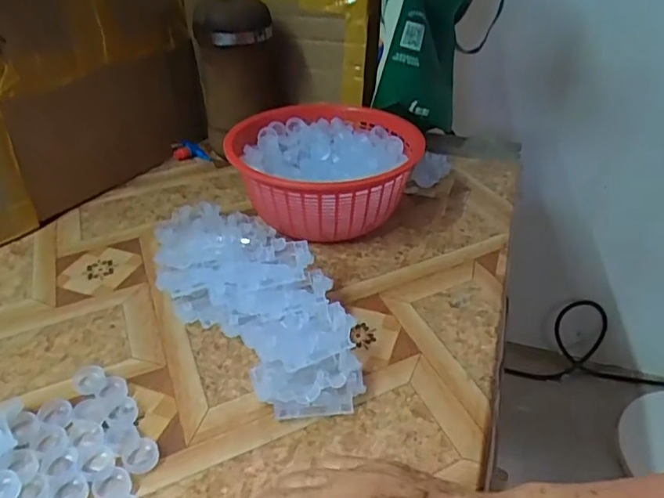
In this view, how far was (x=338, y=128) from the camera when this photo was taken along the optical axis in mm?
637

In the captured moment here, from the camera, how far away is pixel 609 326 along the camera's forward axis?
4.939ft

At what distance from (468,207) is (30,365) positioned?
44.1cm

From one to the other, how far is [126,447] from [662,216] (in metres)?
1.393

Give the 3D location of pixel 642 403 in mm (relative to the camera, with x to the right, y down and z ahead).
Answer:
(738, 368, 1339)

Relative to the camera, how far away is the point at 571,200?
4.358 ft

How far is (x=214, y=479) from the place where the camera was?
1.079ft

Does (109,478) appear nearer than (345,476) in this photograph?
No

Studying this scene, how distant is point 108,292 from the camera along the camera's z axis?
0.477 metres

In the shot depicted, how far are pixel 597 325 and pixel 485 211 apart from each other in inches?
42.97

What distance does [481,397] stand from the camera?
1.258ft

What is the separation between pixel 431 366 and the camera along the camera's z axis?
0.407 meters

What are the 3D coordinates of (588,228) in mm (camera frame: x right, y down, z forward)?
(632, -51, 1388)

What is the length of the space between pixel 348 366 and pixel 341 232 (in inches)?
7.31

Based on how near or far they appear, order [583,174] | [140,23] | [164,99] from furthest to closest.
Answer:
[583,174] > [164,99] > [140,23]

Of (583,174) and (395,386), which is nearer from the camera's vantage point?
(395,386)

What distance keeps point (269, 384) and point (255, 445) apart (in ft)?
0.124

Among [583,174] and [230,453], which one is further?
[583,174]

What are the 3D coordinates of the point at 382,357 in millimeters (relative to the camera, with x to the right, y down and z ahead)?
(37, 80, 414)

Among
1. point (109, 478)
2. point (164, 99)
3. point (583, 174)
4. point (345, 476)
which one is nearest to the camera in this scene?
point (345, 476)

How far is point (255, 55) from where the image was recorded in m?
0.640

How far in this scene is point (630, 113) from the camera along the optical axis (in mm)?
1113

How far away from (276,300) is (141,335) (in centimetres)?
11.0
